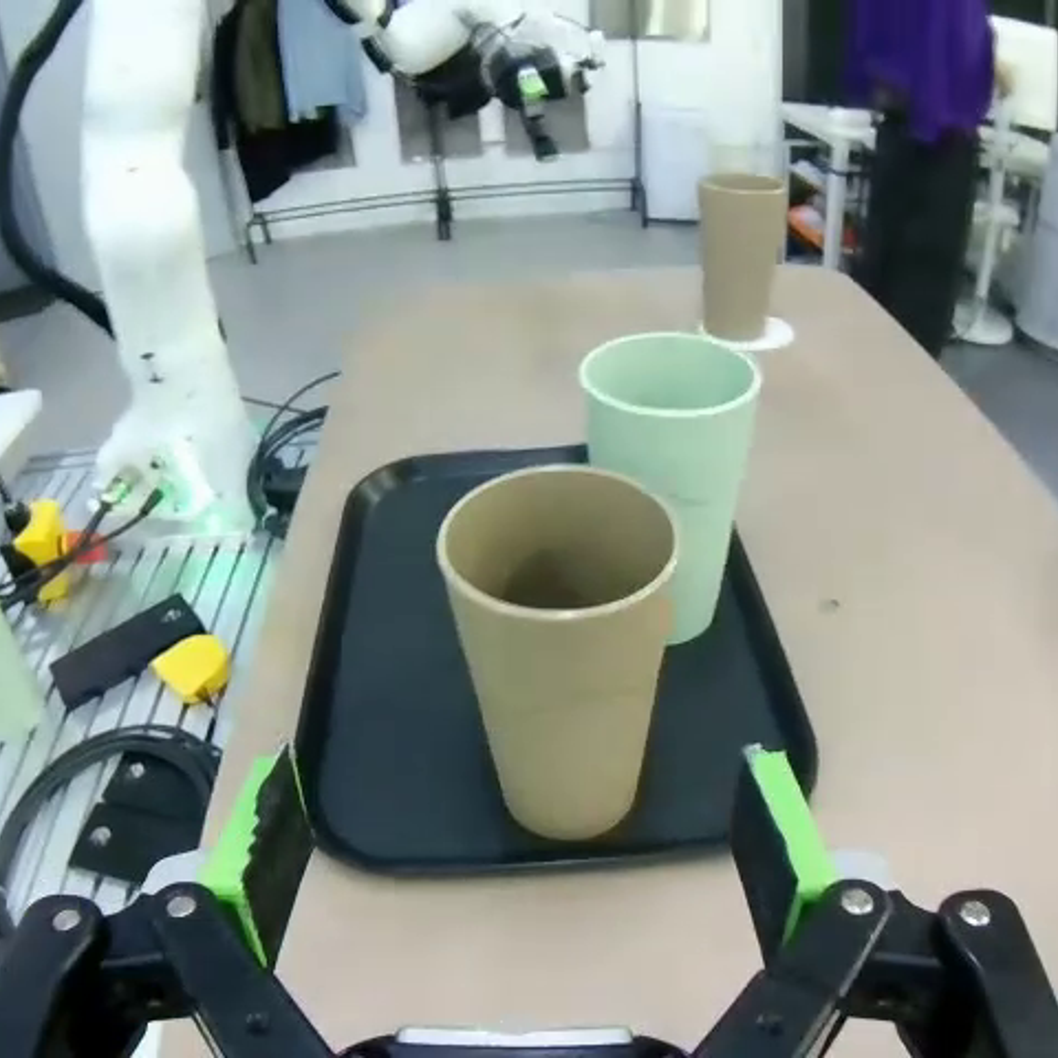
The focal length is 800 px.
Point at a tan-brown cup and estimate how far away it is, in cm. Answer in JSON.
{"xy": [558, 638], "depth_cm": 25.2}
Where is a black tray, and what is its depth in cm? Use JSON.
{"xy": [373, 662], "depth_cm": 45.2}
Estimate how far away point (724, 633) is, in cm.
44.7
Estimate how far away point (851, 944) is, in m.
0.08
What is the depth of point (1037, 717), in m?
0.38
